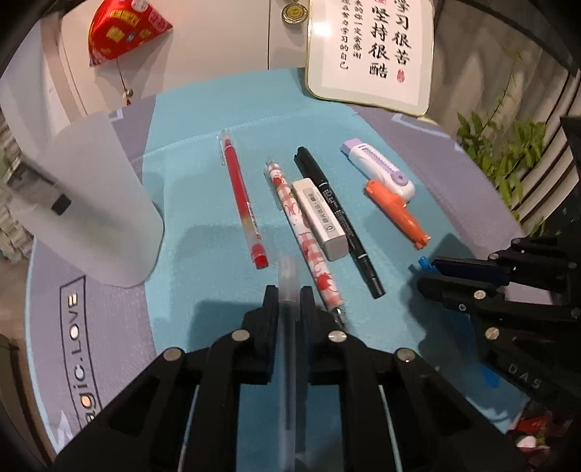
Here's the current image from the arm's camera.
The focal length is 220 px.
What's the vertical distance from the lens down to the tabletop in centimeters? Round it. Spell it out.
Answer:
thirteen centimetres
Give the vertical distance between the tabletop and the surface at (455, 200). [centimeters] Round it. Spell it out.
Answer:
zero centimetres
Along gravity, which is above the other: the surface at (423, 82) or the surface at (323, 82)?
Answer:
the surface at (423, 82)
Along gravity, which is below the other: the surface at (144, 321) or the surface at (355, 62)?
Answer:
the surface at (144, 321)
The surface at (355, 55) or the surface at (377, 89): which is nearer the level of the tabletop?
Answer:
the surface at (377, 89)
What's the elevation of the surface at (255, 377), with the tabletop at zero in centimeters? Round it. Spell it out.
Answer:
five centimetres
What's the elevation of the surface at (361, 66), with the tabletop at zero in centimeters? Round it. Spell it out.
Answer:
five centimetres
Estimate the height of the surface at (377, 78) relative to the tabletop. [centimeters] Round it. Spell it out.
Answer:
four centimetres
